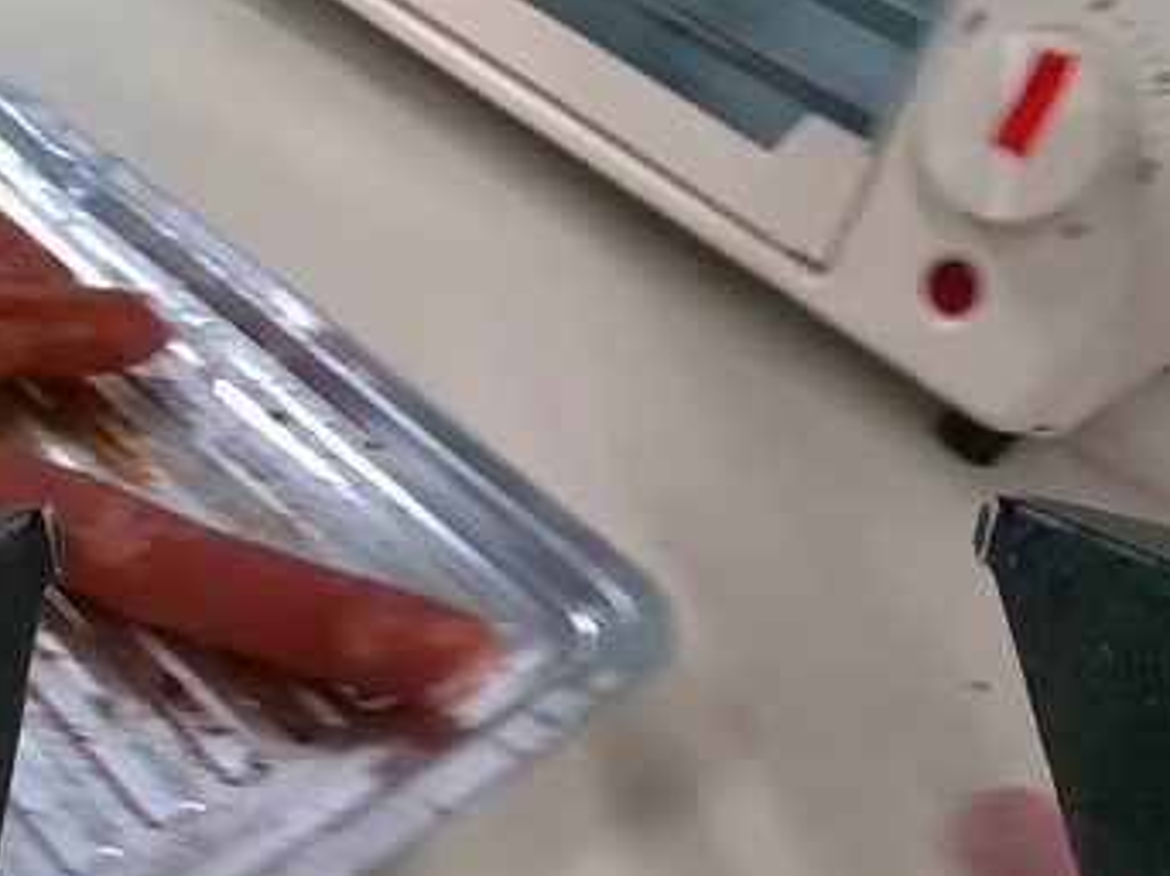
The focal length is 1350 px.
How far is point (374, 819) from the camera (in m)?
0.184
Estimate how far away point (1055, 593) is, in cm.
9.2
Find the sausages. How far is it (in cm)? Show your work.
Location: (193, 573)
Opposite edges: (176, 636), (214, 529)
Size in the image = √((214 - 176)² + (636 - 529)²) = 114 px
True size ≈ 1.7 cm
Distance = focal length · true size / size in the image = 1350 · 1.7 / 114 = 20.1 cm
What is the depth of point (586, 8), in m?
0.363
